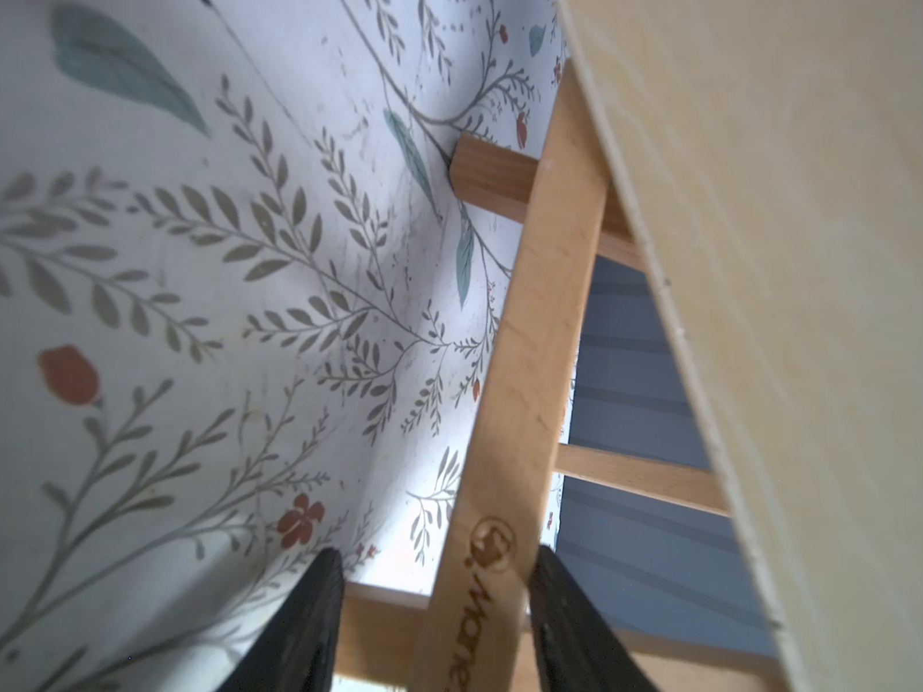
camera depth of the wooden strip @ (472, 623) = 8.4 cm
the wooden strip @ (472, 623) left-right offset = 0.9 cm right
